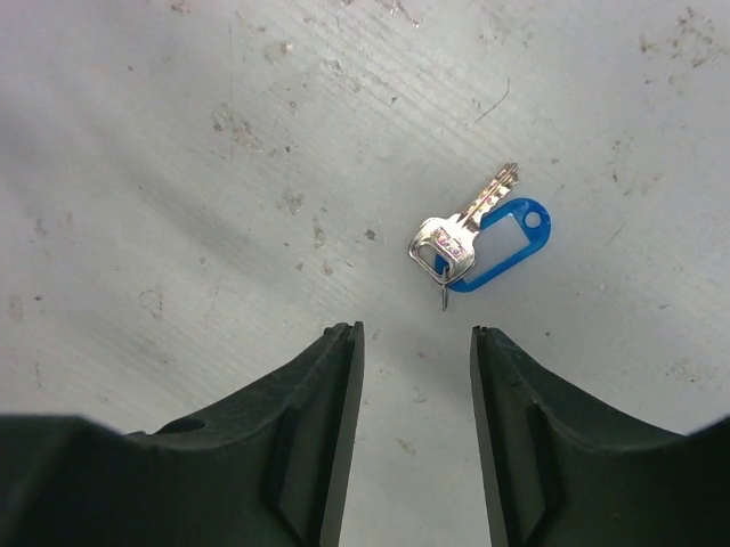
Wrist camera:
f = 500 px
For someone behind the camera facing the same way, is the blue tag @ <518, 207> on their left-hand side? no
To fix the centring error on the blue tag @ <518, 207>, should the camera be rotated left or right? right
